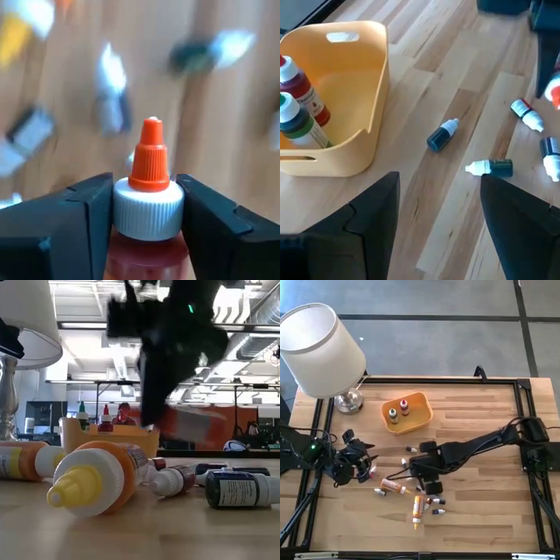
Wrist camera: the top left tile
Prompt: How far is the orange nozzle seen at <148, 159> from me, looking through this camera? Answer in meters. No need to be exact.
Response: 0.09 m

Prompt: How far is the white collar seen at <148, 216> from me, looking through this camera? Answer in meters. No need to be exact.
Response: 0.08 m

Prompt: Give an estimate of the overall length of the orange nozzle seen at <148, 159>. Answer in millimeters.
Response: 26 mm

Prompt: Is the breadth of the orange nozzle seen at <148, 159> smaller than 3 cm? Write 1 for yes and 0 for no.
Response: 1

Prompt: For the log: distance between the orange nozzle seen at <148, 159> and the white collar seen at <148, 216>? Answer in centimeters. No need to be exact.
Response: 2 cm

